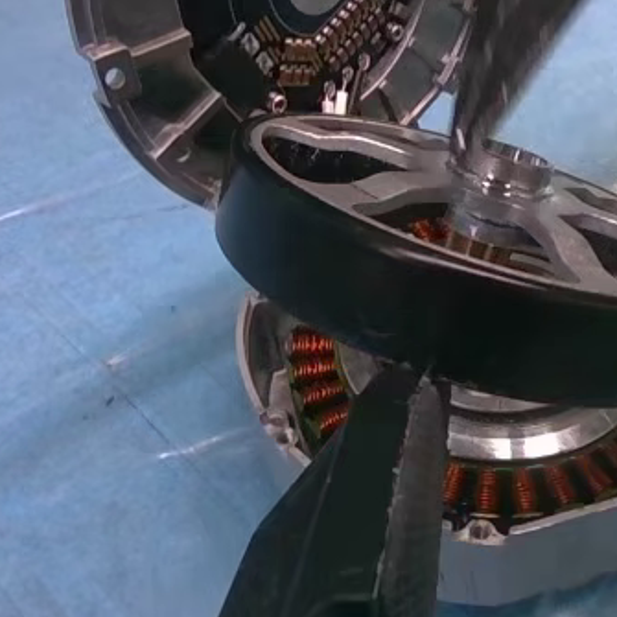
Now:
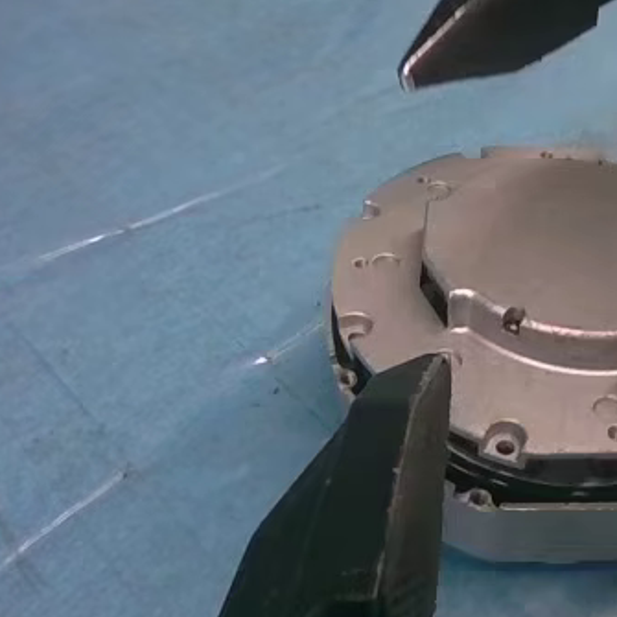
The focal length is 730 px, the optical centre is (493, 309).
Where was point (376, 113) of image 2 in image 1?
hidden
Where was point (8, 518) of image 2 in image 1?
out of view
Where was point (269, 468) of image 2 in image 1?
[91, 489]
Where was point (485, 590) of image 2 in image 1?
out of view
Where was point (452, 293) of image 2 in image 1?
moved
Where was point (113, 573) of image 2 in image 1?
out of view
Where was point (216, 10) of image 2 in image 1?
hidden
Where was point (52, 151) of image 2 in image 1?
out of view
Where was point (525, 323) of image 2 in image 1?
moved
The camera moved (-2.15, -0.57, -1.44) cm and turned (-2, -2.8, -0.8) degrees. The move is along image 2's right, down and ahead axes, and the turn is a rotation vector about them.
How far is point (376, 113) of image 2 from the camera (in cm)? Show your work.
Same point in image 1: hidden, so can't triangulate
Estimated depth ≈ 24.2 cm
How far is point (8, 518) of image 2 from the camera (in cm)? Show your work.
Same point in image 1: out of view, so can't triangulate
Estimated depth ≈ 14.2 cm
